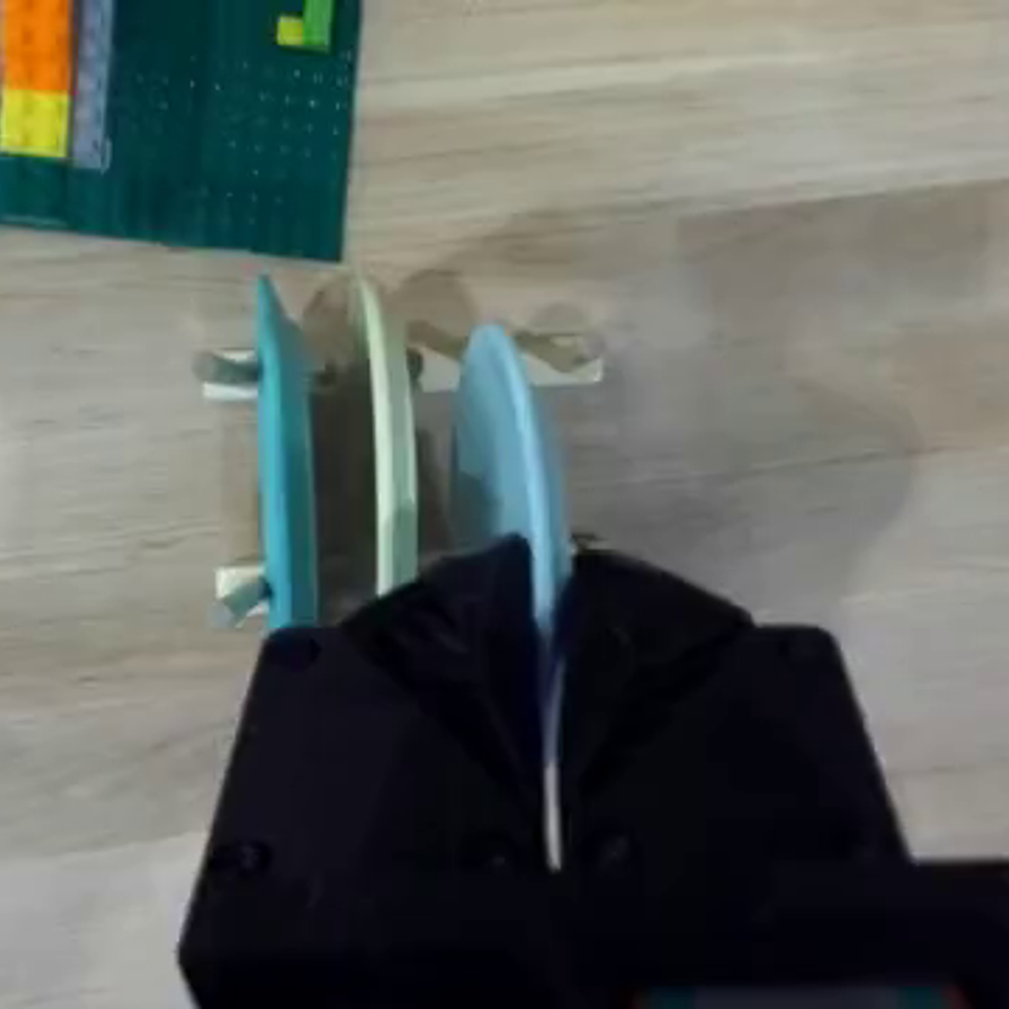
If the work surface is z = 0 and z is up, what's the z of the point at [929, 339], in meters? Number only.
0.000
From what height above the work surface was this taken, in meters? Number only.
0.343
